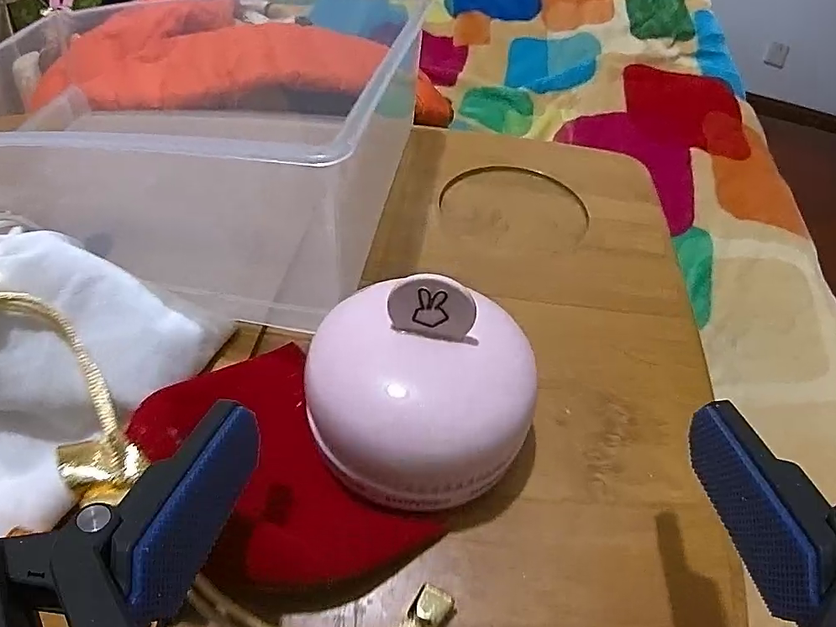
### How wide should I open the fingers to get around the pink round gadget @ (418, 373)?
5.6 centimeters

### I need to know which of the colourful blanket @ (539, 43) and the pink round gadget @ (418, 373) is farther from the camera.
The colourful blanket

